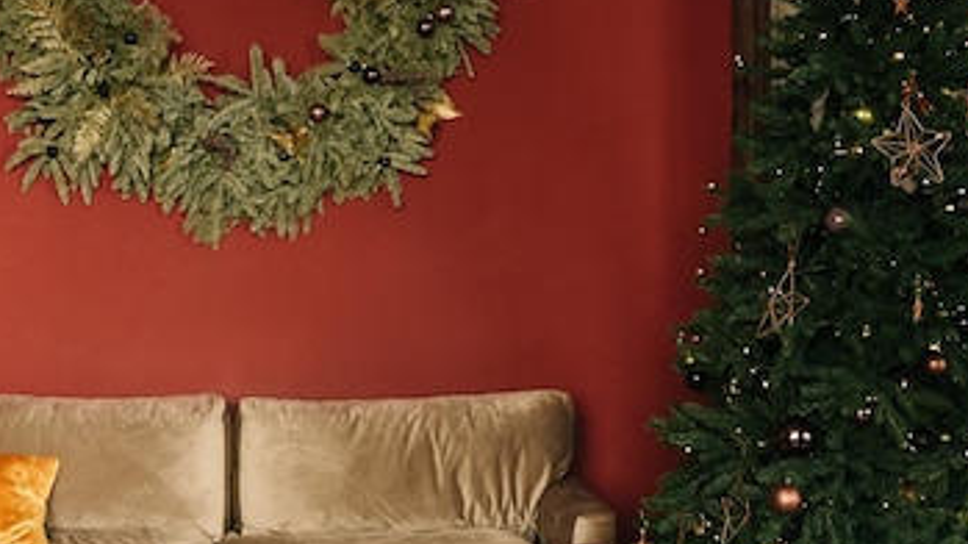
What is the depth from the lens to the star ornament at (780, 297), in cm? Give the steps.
Edges: (793, 257), (759, 336)
Actual size parallel to the image plane: about 19.3 cm
Apparent size = sqrt((793 - 759)^2 + (336 - 257)^2) = 86 px
Focal length: about 1430 px
Distance from the camera = focal length * actual size / apparent size = 1430 * 19.3 / 86 = 320.9 cm
